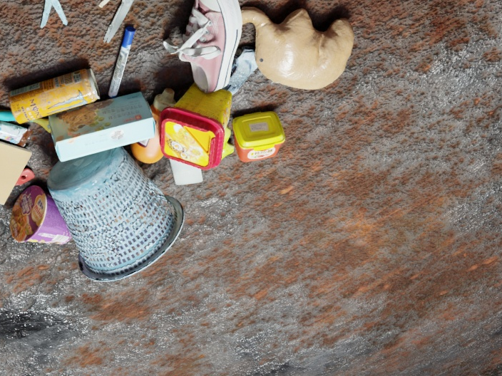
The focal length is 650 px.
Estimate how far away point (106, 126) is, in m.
1.189
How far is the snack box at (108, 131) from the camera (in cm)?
113.1
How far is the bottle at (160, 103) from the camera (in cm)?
119.4
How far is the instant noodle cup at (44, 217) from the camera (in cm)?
128.5
